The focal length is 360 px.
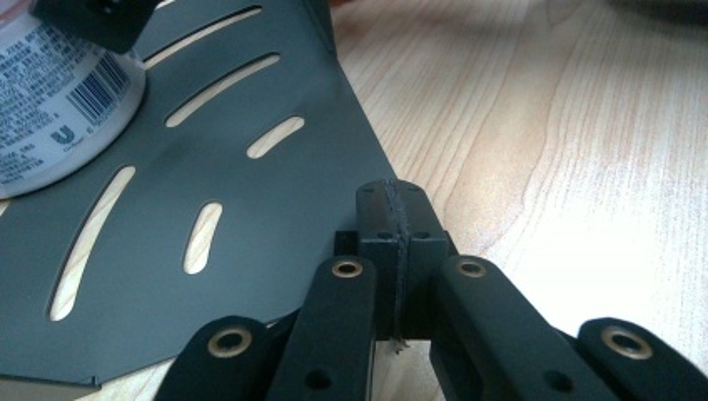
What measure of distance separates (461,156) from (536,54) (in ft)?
0.212

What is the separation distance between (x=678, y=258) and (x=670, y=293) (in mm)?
12

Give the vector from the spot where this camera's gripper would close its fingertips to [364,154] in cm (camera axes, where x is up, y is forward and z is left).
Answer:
(2.4, 1.5, 0.6)

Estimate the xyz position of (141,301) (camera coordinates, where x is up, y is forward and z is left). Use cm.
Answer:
(-3.0, 10.8, 6.4)

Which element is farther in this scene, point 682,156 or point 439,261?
point 682,156

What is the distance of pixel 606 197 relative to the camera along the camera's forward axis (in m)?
0.114

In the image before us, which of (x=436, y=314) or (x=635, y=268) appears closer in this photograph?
(x=436, y=314)

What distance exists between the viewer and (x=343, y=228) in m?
0.115

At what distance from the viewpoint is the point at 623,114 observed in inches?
5.16

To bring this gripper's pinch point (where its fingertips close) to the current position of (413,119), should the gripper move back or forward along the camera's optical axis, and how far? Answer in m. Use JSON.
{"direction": "forward", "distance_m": 0.024}

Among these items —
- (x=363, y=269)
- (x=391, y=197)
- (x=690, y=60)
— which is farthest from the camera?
(x=690, y=60)

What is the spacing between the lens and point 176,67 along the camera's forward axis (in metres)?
0.163

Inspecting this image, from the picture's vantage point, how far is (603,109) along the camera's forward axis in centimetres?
13.3

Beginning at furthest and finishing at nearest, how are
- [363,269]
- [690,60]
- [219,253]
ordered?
[690,60], [219,253], [363,269]

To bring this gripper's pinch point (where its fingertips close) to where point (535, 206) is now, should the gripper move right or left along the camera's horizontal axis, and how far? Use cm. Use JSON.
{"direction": "right", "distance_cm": 4.8}

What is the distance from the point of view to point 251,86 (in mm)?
152

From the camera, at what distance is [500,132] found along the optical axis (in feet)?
0.429

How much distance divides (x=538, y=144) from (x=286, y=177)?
0.293 feet

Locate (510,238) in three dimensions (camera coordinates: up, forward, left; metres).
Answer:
(-0.011, 0.110, -0.047)

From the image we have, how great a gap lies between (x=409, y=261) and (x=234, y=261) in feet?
0.207

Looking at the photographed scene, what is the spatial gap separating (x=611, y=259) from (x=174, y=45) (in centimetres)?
19.6

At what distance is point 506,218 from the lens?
0.114 m

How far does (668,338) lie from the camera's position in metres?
0.093

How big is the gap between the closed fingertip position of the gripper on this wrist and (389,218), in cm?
3.5

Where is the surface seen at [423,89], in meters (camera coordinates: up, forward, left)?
(0.045, 0.145, -0.028)

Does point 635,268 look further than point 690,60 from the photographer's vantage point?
No

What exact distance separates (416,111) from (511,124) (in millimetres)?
35
